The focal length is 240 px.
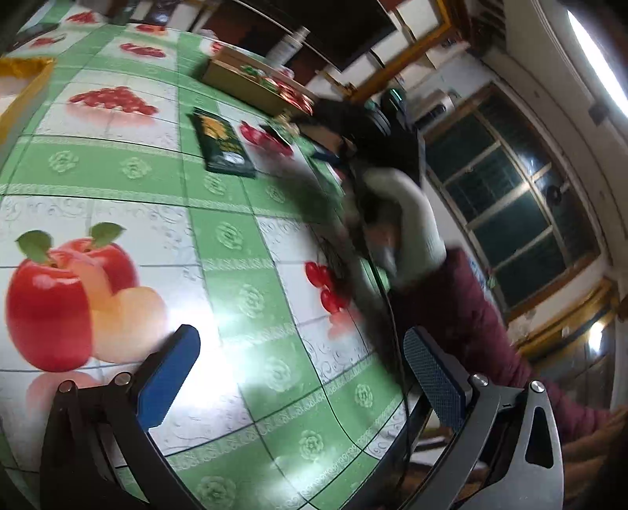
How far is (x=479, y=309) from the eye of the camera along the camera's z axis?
0.593 ft

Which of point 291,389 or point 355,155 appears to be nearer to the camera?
point 291,389

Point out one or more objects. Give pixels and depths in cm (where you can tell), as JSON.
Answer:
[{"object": "dark green packet", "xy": [222, 142], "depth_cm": 19.7}, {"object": "yellow-edged box", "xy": [24, 82]}, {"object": "cardboard box", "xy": [243, 81], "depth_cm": 27.2}]

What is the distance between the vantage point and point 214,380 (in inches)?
4.11

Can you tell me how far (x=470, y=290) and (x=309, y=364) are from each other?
0.162 metres

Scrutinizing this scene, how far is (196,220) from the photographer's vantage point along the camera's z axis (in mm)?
148

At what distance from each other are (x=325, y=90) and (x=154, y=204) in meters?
2.285

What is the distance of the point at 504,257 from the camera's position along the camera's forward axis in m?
2.224

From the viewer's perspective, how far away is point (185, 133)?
0.182 m

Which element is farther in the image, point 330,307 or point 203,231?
point 330,307

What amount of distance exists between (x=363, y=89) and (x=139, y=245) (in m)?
2.510

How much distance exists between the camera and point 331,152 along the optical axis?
1.387 ft

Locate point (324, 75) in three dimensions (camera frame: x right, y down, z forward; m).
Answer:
(0.194, -1.577, 1.665)

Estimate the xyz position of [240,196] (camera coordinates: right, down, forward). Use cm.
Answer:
(-5.1, -5.0, 19.1)

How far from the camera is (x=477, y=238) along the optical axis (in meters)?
2.408

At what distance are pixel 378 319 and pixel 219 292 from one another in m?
0.172

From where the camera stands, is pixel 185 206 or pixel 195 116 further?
pixel 195 116

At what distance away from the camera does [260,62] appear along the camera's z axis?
391 mm
